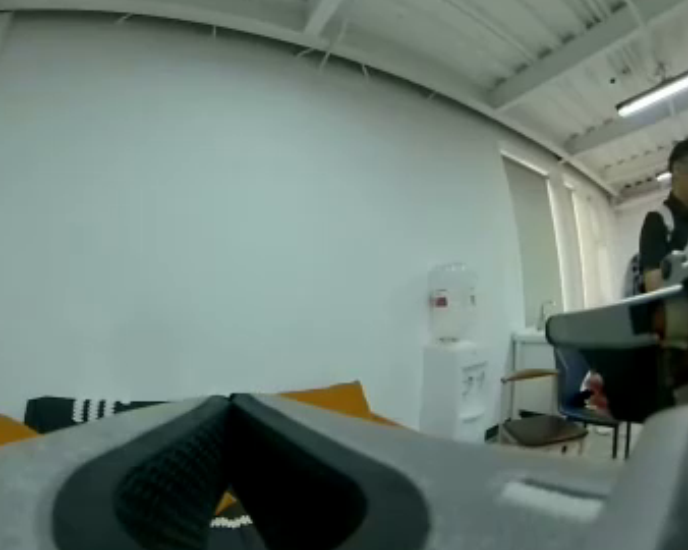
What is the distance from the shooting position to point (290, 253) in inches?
59.22

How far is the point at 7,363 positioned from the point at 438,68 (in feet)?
10.56

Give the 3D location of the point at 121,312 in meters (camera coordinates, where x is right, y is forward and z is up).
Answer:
(-0.892, 1.030, -0.175)

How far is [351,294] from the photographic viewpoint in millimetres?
1683

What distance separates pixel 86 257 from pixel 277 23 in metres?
1.62

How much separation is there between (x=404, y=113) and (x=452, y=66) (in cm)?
63.8

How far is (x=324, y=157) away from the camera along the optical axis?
169.2cm

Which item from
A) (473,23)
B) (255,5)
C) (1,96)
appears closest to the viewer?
(1,96)

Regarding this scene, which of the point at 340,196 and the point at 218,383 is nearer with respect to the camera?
the point at 218,383

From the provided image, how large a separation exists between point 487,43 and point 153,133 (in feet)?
7.76

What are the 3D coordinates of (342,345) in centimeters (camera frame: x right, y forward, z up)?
(0.2, 162.5, -36.2)

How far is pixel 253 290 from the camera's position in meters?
1.38

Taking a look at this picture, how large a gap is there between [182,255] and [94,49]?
1245 mm

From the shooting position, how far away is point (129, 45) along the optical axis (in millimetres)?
1098

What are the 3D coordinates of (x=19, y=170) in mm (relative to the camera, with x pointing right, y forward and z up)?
(-1353, 781, 457)

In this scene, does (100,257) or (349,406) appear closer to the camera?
(100,257)

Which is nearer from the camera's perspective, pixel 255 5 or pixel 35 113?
pixel 35 113

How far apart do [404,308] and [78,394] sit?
1728mm

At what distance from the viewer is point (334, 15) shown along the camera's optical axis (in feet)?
5.19

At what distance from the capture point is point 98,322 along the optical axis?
38.30 inches

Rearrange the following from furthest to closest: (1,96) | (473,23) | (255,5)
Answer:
(473,23) → (255,5) → (1,96)

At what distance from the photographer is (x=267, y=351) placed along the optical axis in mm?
1391

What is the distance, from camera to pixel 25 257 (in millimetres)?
798
